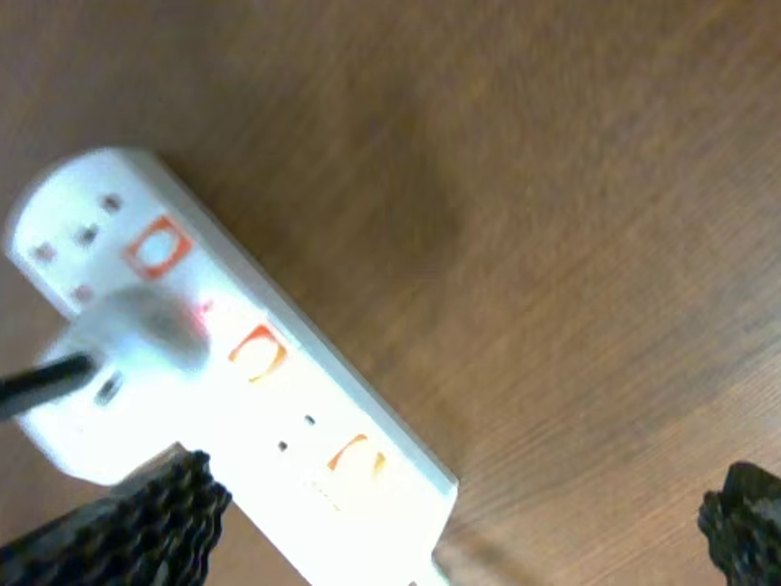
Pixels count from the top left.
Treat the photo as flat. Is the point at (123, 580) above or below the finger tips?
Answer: below
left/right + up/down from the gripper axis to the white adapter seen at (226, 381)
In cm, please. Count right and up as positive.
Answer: -9.2, -4.2
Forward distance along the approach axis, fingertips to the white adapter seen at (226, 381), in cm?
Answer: 9.4
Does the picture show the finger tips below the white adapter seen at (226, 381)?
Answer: yes
